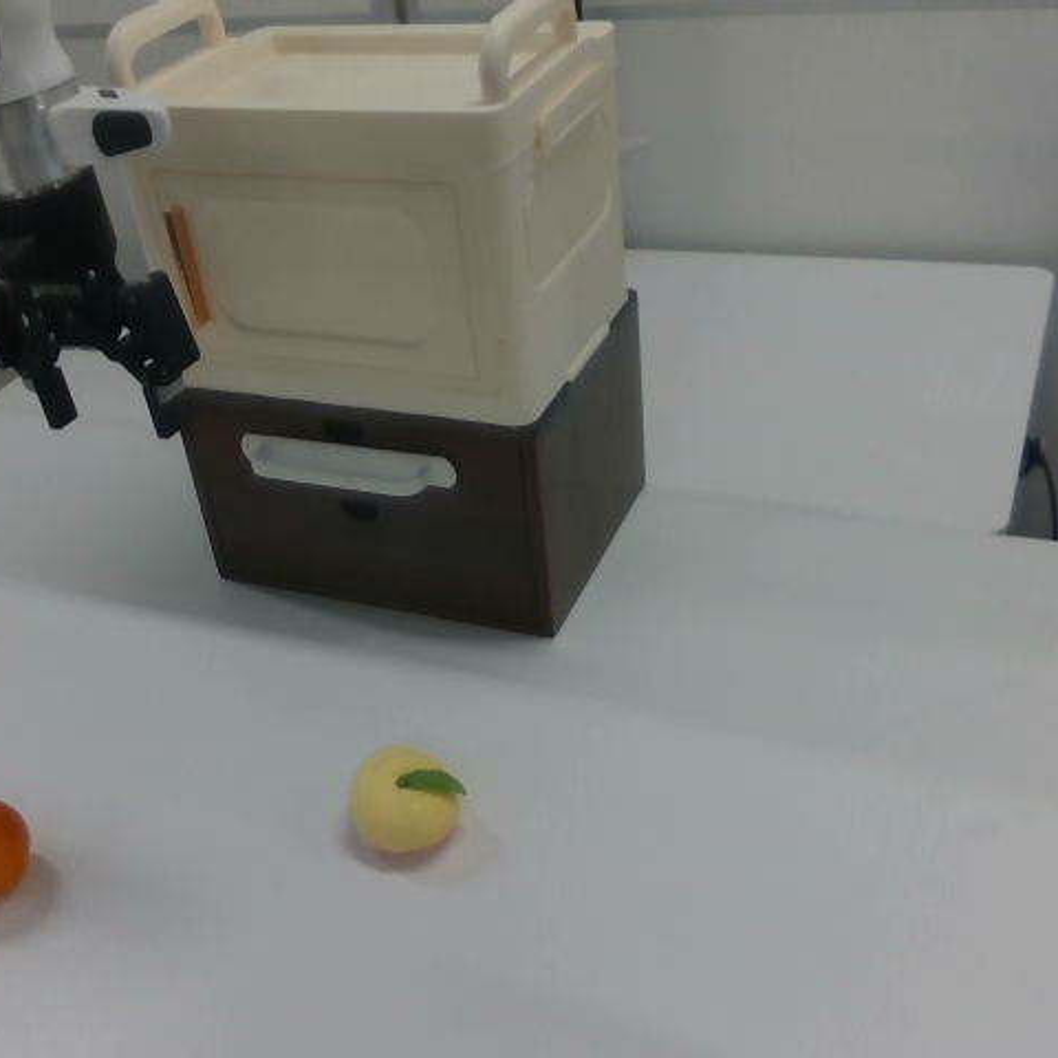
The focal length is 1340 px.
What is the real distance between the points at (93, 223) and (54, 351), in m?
0.117
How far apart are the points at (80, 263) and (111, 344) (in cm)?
5.2
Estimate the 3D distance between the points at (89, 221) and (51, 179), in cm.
3.2
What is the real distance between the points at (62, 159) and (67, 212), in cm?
3.1
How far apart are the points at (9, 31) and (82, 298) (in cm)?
15.7
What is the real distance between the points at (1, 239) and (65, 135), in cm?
7.3
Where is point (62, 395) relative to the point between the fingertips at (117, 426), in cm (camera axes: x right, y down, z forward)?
-4.0, -2.2, 1.4
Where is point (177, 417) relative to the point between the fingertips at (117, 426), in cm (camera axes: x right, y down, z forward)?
4.5, -0.3, -3.2
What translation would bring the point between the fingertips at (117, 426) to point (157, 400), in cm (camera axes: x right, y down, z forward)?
3.4, -1.3, -4.2
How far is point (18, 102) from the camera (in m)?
0.726
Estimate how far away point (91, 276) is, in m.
0.792
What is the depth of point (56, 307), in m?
0.818
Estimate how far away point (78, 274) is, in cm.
78.4
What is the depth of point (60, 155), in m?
0.747
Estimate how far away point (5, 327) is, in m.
0.858
